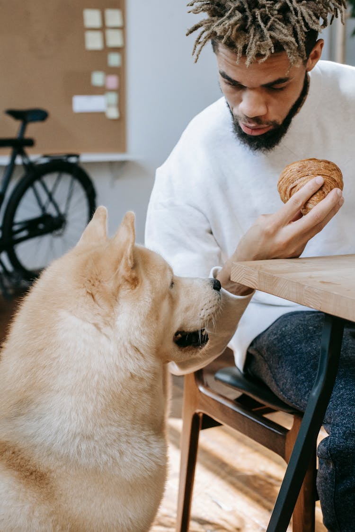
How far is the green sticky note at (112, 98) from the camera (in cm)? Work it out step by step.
Endpoints: (111, 91), (111, 105)
Actual span ≈ 10.2 cm
Span in the image = 105 - 91 = 14 px
Focal length ≈ 570 px
Distance from the camera = focal length × actual span / span in the image = 570 × 10.2 / 14 = 415.3 cm
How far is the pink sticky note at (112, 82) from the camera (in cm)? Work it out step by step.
Endpoints: (112, 74), (112, 90)
Actual span ≈ 11.5 cm
Span in the image = 90 - 74 = 16 px
Distance from the camera = focal length × actual span / span in the image = 570 × 11.5 / 16 = 409.7 cm
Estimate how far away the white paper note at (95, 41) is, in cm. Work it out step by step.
Endpoints: (94, 30), (94, 50)
Actual span ≈ 14.3 cm
Span in the image = 50 - 30 = 20 px
Distance from the camera = focal length × actual span / span in the image = 570 × 14.3 / 20 = 407.6 cm
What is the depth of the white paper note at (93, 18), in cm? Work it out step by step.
Endpoints: (92, 9), (92, 28)
Actual span ≈ 13.6 cm
Span in the image = 28 - 9 = 19 px
Distance from the camera = focal length × actual span / span in the image = 570 × 13.6 / 19 = 408.0 cm
